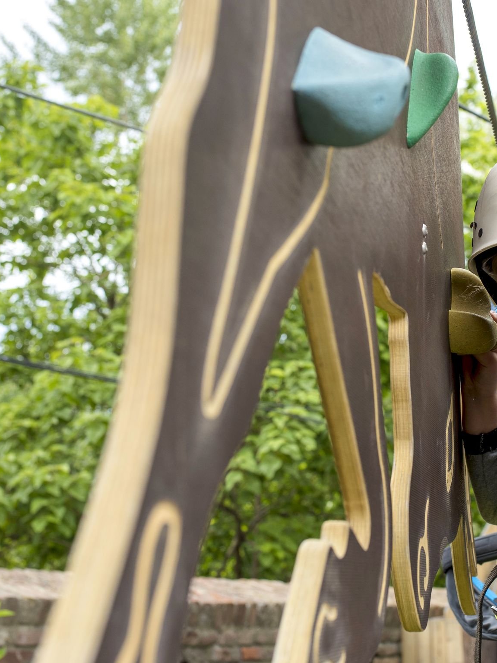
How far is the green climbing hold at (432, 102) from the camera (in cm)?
131.0
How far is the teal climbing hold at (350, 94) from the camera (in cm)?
82.1
